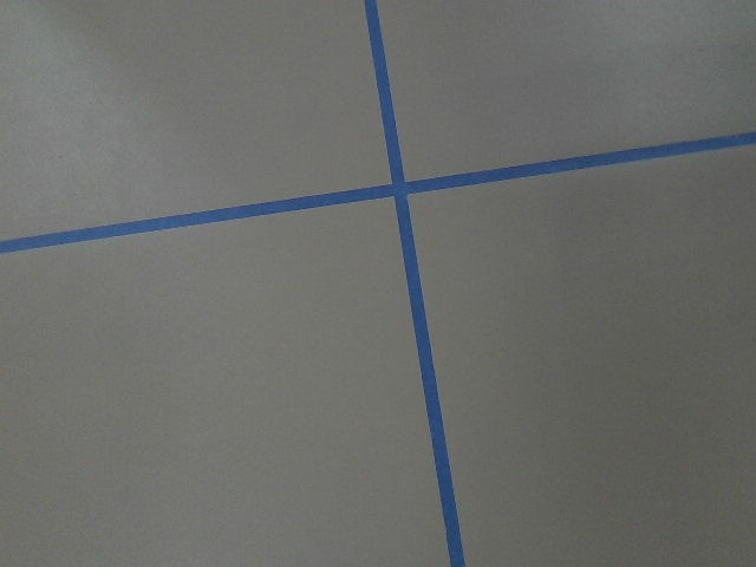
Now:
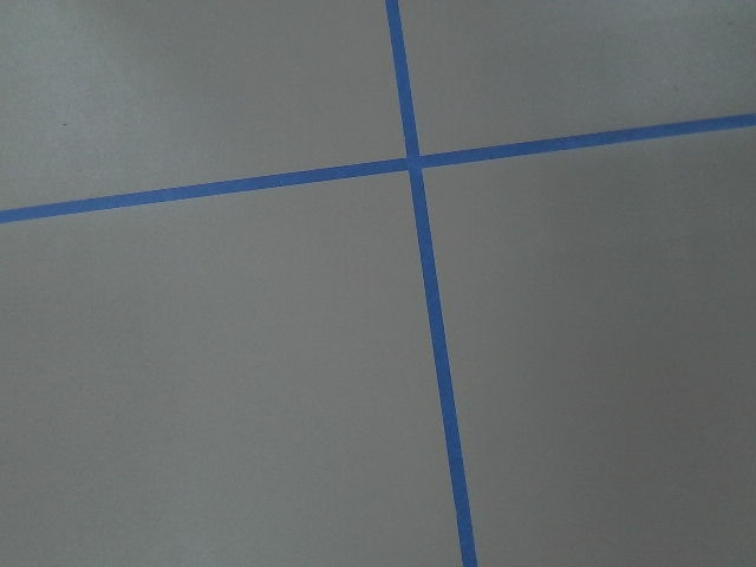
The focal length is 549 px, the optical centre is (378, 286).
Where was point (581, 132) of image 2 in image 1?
[560, 157]
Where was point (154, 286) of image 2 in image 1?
[148, 312]
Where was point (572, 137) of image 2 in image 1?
[551, 162]
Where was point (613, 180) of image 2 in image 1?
[592, 202]
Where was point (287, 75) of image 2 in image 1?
[276, 105]
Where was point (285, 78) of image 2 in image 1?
[273, 109]
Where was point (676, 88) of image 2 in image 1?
[651, 112]
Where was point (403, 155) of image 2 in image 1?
[388, 182]
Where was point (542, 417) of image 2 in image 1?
[528, 435]
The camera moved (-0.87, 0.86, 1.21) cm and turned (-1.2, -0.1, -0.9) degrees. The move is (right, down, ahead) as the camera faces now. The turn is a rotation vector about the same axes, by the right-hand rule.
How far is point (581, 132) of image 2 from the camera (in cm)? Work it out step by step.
In image 1: (560, 157)
Lens distortion: small
Corrected for the turn = (560, 157) rotated by (1.2, 0.1, 0.9) degrees = (564, 148)
Shift in x = 564 - 581 = -17 px
Pixels from centre = 564 - 378 = 186 px
Depth = (focal length * move right - pixels from centre * move ahead) / shift = (549 * (-0.87) - 186 * 1.21) / (-17) = (-477.63 - 225.06) / (-17) = -702.69 / (-17) = 41.3 cm
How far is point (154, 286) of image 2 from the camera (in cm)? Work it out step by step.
In image 1: (148, 312)
Lens distortion: small
Corrected for the turn = (148, 312) rotated by (1.2, 0.1, 0.9) degrees = (149, 297)
Shift in y = 297 - 286 = 11 px
Pixels from centre = 297 - 286 = 11 px
Depth = (focal length * move down - pixels from centre * move ahead) / shift = (549 * 0.86 - 11 * 1.21) / 11 = (472.14 - 13.31) / 11 = 458.83 / 11 = 41.7 cm
